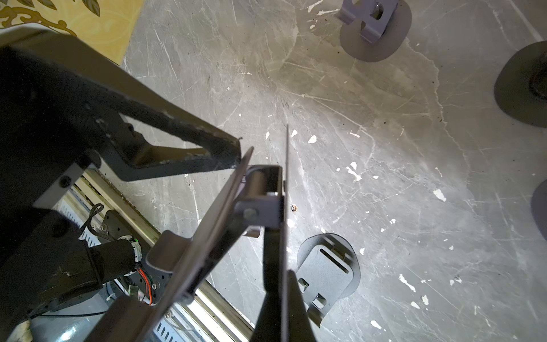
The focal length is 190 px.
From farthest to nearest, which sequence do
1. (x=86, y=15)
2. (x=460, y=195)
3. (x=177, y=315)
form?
(x=86, y=15), (x=177, y=315), (x=460, y=195)

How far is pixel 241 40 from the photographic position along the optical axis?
324 millimetres

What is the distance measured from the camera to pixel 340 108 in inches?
10.62

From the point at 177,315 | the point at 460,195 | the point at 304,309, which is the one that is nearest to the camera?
the point at 304,309

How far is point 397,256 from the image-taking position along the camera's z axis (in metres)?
0.243

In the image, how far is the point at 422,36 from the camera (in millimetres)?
241

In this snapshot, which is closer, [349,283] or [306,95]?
[349,283]

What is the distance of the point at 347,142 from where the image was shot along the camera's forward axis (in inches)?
10.44

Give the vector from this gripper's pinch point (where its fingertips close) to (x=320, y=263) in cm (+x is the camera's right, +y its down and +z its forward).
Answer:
(5.5, 6.2, 16.1)

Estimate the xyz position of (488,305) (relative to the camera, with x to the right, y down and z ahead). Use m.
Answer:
(0.232, 0.138, 0.213)

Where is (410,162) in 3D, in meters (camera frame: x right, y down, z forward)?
(0.164, -0.011, 0.241)

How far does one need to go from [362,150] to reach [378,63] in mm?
110

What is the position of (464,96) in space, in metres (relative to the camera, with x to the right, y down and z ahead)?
(0.217, -0.083, 0.225)

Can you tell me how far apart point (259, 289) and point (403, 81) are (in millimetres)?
342

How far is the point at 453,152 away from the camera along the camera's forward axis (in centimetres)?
22.7

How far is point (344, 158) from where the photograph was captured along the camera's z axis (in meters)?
0.266

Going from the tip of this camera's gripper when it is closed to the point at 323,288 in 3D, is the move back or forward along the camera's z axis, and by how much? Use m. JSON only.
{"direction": "forward", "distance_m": 0.159}

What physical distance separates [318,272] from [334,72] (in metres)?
0.259

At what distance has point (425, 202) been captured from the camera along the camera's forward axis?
23.4 centimetres

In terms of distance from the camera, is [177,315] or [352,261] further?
[177,315]

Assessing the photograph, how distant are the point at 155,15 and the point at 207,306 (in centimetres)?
53.1

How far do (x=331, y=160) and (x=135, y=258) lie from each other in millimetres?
396

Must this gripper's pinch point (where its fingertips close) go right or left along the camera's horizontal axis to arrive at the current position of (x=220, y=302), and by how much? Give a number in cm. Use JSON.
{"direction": "left", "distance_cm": 10.0}

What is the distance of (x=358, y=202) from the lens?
10.20 inches

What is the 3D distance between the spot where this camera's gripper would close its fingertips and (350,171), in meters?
0.200

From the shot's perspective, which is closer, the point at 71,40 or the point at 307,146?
the point at 71,40
